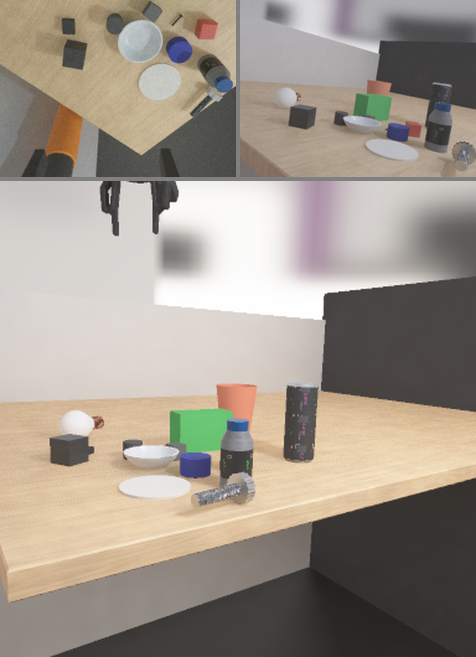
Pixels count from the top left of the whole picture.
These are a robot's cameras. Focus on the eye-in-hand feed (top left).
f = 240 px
**The bowl seen at (140, 41) is how far from the camera?
[A] 87 cm
[B] 48 cm**
B

**Depth of the bolt seen at (180, 16) from the viewer?
[A] 84 cm
[B] 157 cm
[C] 45 cm
[D] 292 cm**
C

**So how far away from us is the point at (204, 98) in this picture?
[A] 29 cm
[B] 16 cm
[C] 54 cm
[D] 9 cm**
C

**The point at (108, 78) vs the cap seen at (115, 23): is the first one nearer the camera?
[A] Yes
[B] No**
B

**Estimate how far from the lens the block seen at (151, 11) is.
[A] 22 cm
[B] 164 cm
[C] 43 cm
[D] 84 cm**
C

**Which one is more in the foreground, the point at (18, 25) or the point at (213, 165)?
[A] the point at (18, 25)
[B] the point at (213, 165)**
A

**what depth is the cylinder seen at (179, 49) at
[A] 11 cm
[B] 47 cm
[C] 96 cm
[D] 23 cm**
B

